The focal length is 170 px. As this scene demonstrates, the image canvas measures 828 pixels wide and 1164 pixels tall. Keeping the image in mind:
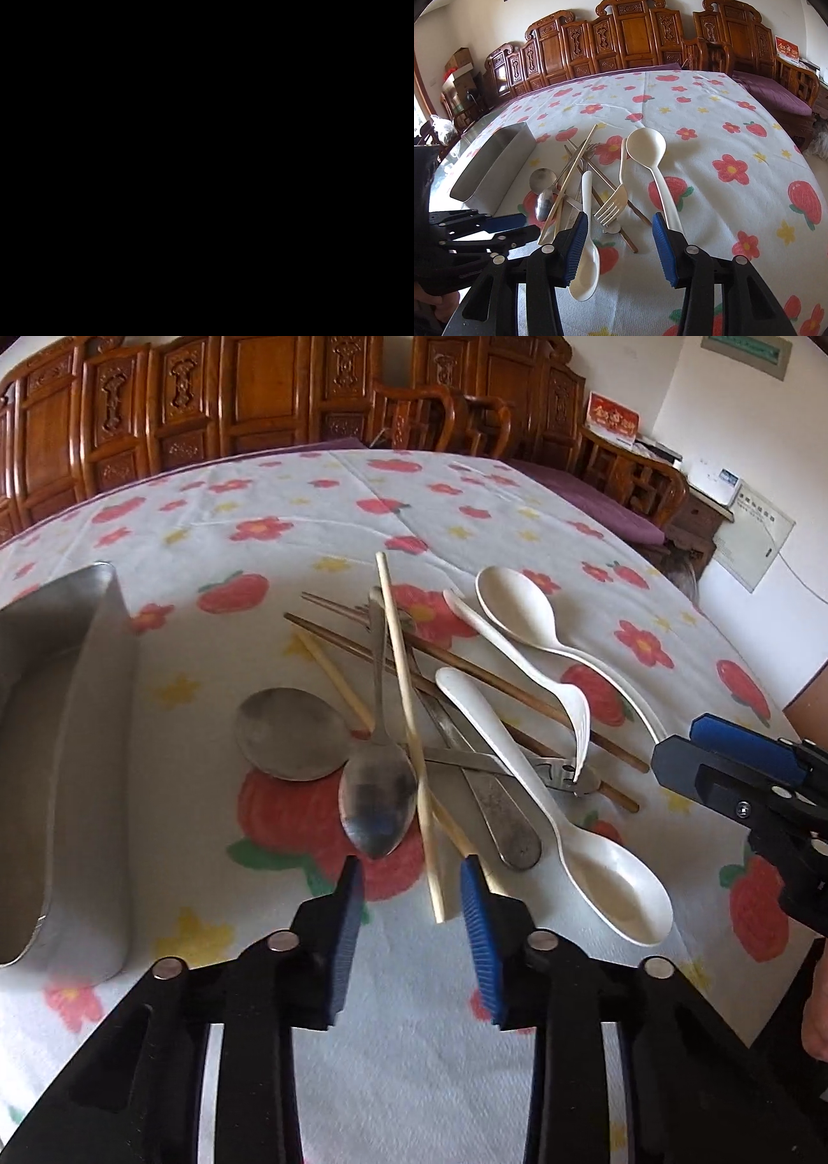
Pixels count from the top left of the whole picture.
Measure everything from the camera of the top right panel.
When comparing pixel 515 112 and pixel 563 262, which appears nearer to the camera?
pixel 563 262

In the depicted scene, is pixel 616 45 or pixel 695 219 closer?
pixel 695 219

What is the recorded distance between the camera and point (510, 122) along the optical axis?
0.500 m

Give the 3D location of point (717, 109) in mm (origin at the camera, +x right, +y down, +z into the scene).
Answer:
(208, -128, 311)

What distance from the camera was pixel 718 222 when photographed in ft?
0.503

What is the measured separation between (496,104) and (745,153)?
2.199m

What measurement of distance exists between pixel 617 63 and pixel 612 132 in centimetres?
109.1

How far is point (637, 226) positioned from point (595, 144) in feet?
0.543

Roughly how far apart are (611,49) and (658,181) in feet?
4.170

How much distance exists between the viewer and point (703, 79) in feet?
1.520

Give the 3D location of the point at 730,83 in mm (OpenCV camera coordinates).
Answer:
(361, -285, 429)

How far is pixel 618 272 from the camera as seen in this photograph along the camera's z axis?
0.139m

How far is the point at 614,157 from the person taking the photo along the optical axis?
0.254 metres

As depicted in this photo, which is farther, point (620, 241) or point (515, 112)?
point (515, 112)

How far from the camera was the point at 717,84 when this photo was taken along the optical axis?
0.418m

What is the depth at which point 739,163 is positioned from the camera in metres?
0.201

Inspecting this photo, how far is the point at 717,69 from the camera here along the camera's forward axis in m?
0.688
